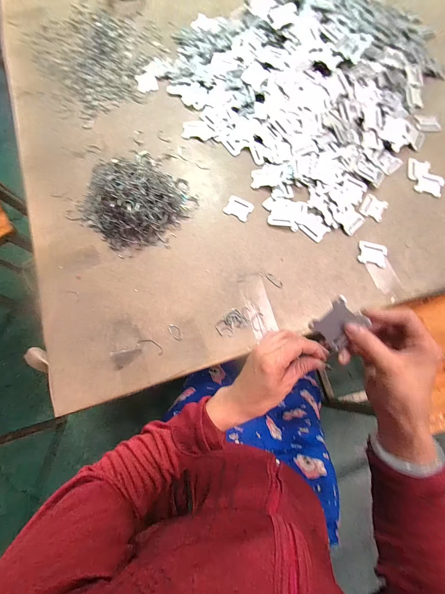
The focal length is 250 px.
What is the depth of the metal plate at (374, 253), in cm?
49.1
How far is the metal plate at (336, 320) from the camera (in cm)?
27.9
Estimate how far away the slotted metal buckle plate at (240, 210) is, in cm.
51.6
